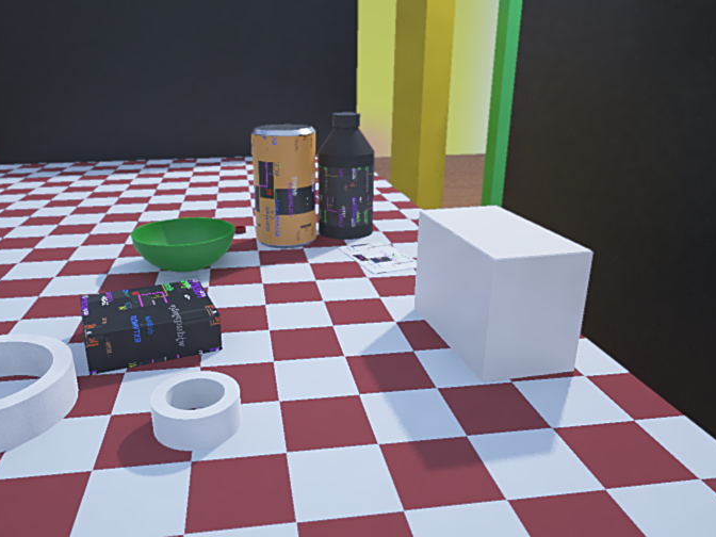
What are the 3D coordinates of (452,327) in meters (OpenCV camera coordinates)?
(0.063, 0.040, 0.400)

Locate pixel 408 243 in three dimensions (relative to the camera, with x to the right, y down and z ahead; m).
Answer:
(0.054, -0.027, 0.632)

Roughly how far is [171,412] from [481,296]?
190 millimetres

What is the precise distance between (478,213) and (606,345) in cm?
67.3

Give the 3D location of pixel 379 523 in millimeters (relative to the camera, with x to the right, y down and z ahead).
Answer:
(9, 110, 251)

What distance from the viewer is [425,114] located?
1768 millimetres

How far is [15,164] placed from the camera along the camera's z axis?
1.087 metres

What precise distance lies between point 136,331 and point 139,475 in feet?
0.372

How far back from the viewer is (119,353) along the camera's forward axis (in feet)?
1.187

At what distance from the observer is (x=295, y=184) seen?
1.921ft

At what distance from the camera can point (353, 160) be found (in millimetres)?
613

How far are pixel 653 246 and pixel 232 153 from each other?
76.8 centimetres

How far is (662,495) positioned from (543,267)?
0.129 m

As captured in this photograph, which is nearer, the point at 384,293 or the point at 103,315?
the point at 103,315

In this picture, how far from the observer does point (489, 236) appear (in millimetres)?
379

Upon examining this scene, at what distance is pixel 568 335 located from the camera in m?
0.369

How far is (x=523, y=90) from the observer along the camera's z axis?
48.11 inches

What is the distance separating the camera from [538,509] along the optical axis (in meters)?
0.264

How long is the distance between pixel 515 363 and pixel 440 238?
9.8 cm
